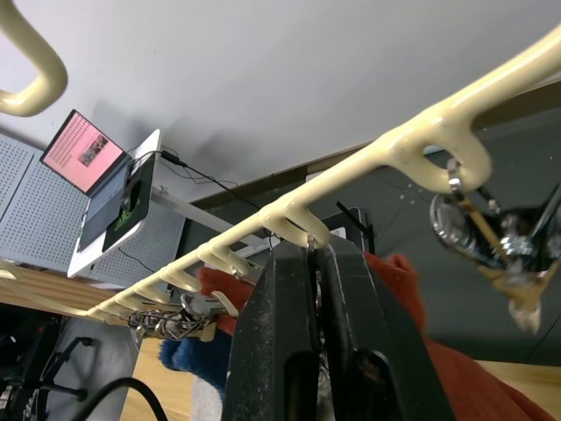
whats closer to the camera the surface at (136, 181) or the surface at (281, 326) The surface at (281, 326) is the nearer one.
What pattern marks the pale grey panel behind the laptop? Rows of small holes
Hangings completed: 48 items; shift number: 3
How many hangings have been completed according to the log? The log says 48 items have been hung.
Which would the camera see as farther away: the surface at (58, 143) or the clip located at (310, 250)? The surface at (58, 143) is deeper.
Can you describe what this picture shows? A tilted view of a cream-coloured rack with loops holding metal items, with black gripper fingers in front, coloured cloth below and an open laptop on a stand beside a pale wall.
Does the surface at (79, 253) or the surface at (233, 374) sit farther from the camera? I'd go with the surface at (79, 253).
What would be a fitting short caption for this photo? Gripper reaching toward a cream hanging rack
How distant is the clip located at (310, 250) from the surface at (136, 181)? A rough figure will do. That's roughly 1.03 m.
